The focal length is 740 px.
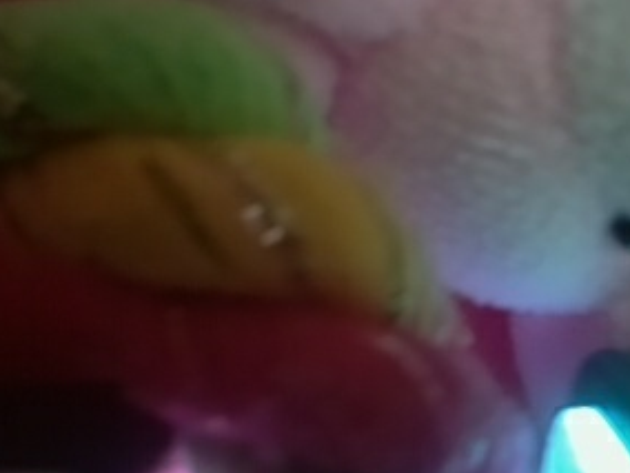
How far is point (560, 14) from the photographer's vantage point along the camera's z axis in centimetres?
3.9

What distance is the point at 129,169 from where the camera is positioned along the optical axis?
40 mm

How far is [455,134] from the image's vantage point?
0.04 m

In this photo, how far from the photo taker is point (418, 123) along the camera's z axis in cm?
4.4

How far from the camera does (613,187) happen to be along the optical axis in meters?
0.04

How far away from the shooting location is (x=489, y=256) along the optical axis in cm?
4.8

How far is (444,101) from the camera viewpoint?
0.141 feet

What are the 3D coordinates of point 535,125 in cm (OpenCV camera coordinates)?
(1.3, -0.6, 4.2)

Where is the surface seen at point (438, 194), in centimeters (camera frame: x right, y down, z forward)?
(0.8, -0.3, 4.6)

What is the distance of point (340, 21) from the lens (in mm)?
42

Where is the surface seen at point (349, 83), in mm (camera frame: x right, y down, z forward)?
(2, -9, 45)

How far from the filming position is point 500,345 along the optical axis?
0.240 feet
